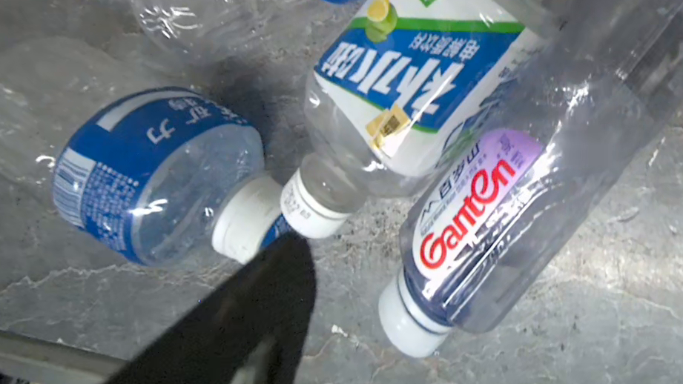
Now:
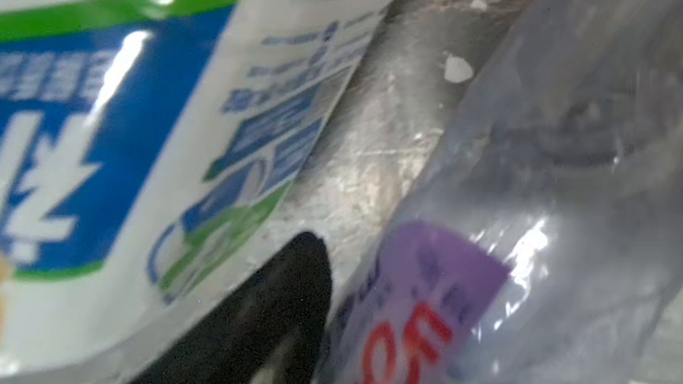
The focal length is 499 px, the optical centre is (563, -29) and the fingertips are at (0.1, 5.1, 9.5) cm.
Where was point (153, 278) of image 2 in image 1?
[444, 147]
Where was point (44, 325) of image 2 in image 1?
[411, 152]
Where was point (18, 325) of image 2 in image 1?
[402, 148]
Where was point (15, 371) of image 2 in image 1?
[388, 170]
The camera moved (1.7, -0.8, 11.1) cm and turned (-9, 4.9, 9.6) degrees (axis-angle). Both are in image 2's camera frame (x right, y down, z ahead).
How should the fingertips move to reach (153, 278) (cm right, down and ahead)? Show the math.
Match in image 1: (444, 147)
Lens distortion: small
Without the rotation = (444, 147) rotated by (9, -4.9, -9.6) degrees = (429, 86)
Parallax in x = 429 - 153 = 276 px
Pixels from centre = 429 - 563 = -134 px
Depth = (focal length * move right - pixels from centre * move ahead) / parallax = (499 * 1.7 - (-134) * 11.1) / 276 = (848.3 - (-1487.4)) / 276 = 2335.7 / 276 = 8.5 cm
Right of the camera ≈ -7.0 cm
Down from the camera ≈ 4.9 cm
Offset = (right, down, depth) - fingertips = (-7.0, 4.9, 8.5) - (0.1, 5.1, 9.5) = (-7.1, -0.2, -1.0) cm
Is that point where the fingertips would close? no
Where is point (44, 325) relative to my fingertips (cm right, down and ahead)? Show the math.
Match in image 1: (411, 152)
Lens distortion: small
Without the rotation = (411, 152) rotated by (9, -4.9, -9.6) degrees = (397, 97)
Parallax in x = 397 - 44 = 353 px
Pixels from centre = 397 - 563 = -166 px
Depth = (focal length * move right - pixels from centre * move ahead) / parallax = (499 * 1.7 - (-166) * 11.1) / 353 = (848.3 - (-1842.6)) / 353 = 2690.9 / 353 = 7.6 cm
Right of the camera ≈ -7.9 cm
Down from the camera ≈ 5.1 cm
Offset = (right, down, depth) - fingertips = (-7.9, 5.1, 7.6) - (0.1, 5.1, 9.5) = (-8.0, 0.0, -1.9) cm
Is that point where the fingertips would close? no
